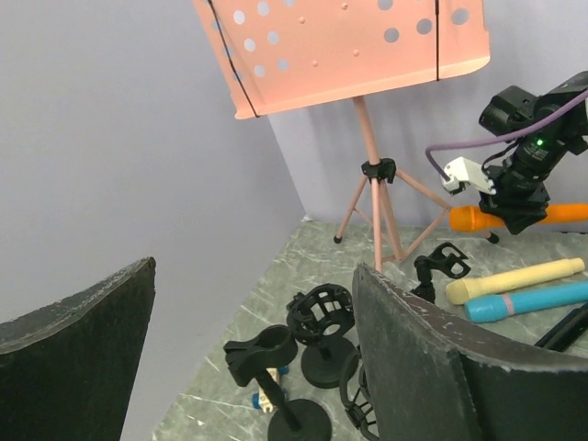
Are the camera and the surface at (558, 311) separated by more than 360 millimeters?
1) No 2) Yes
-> 2
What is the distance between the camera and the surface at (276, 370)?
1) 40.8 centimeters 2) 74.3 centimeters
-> 2
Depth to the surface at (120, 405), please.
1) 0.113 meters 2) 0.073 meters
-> 1
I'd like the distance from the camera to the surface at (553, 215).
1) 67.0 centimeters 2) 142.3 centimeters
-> 1
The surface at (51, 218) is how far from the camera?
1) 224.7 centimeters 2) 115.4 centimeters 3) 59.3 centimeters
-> 3
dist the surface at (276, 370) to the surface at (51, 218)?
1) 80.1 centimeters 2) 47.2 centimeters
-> 2
